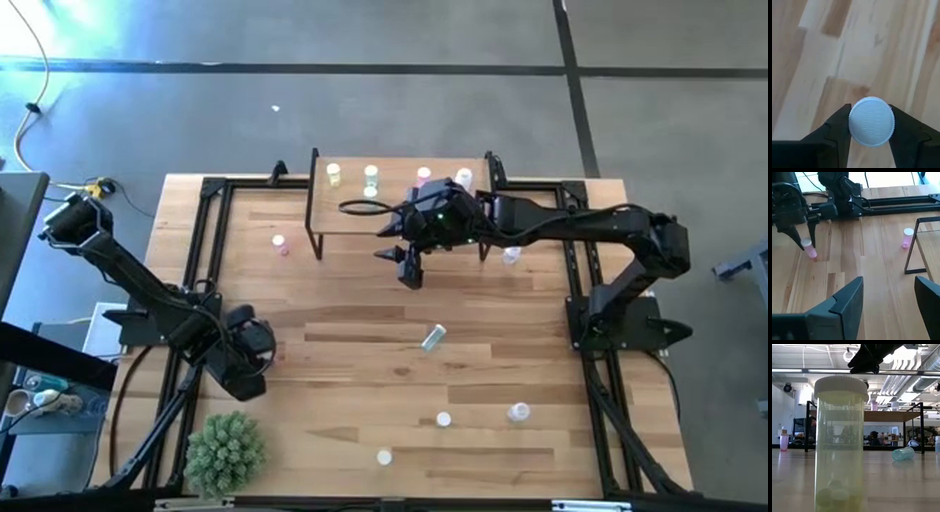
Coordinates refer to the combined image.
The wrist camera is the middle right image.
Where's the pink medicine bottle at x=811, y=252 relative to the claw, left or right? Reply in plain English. To line up with the pink medicine bottle at x=811, y=252, the gripper must shift left.
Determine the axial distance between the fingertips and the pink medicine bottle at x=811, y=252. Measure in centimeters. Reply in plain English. Measured along the approach axis, the fingertips are short of the pink medicine bottle at x=811, y=252 by 28.8 cm.
